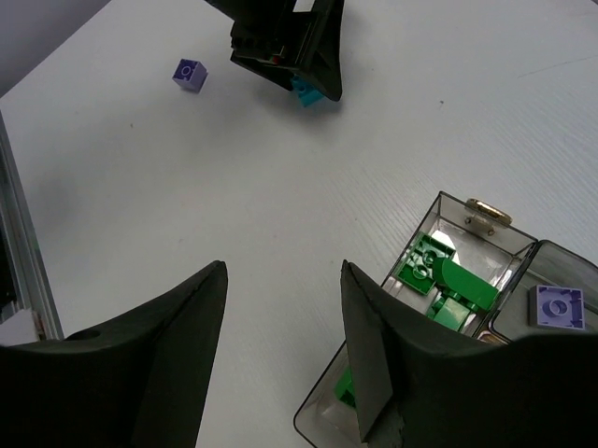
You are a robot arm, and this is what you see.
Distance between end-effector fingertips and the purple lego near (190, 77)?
around 41.5cm

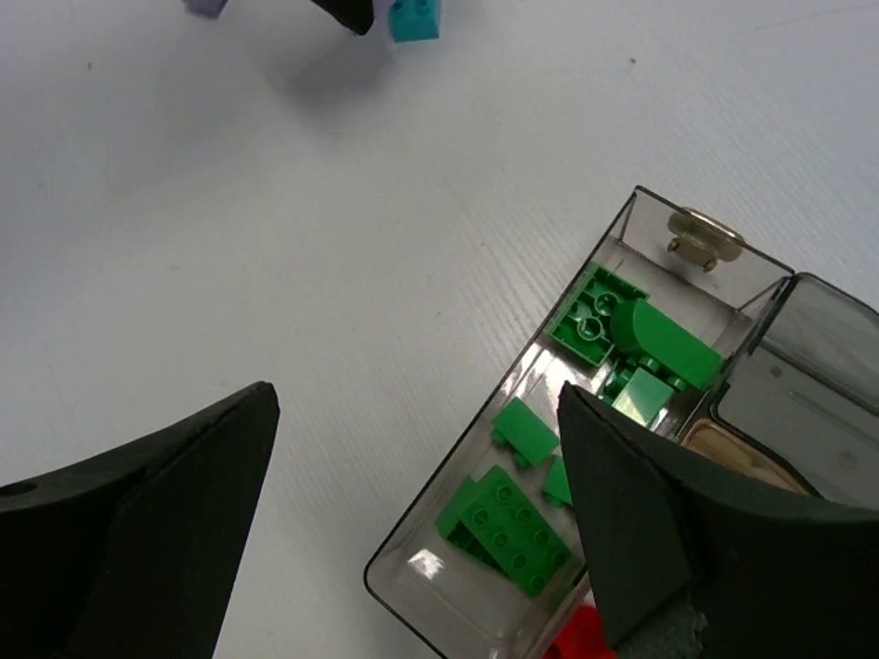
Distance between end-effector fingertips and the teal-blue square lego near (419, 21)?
around 30.6cm

